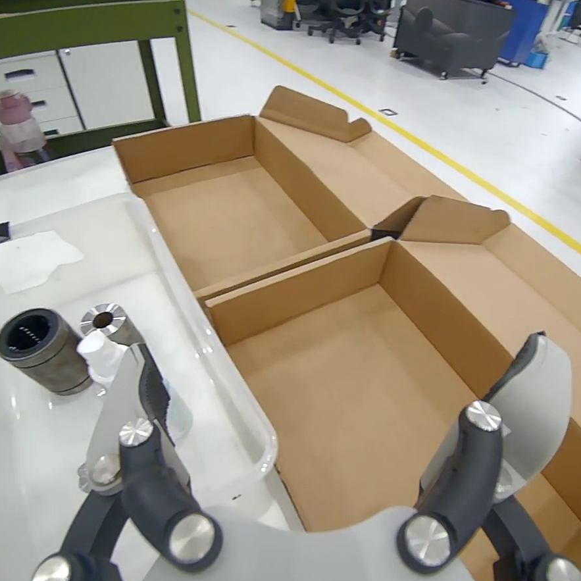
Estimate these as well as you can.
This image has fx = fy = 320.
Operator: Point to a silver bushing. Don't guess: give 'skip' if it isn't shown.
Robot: (104, 319)
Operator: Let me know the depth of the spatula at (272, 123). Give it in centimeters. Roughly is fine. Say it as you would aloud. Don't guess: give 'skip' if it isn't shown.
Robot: skip
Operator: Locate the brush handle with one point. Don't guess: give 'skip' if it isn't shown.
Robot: skip
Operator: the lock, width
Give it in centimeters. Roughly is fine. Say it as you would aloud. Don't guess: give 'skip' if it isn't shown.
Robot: skip
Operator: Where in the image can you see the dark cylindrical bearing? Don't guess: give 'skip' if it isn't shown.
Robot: (43, 351)
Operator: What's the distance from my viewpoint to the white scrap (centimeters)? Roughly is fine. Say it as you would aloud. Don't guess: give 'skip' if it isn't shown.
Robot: Twenty-nine centimetres
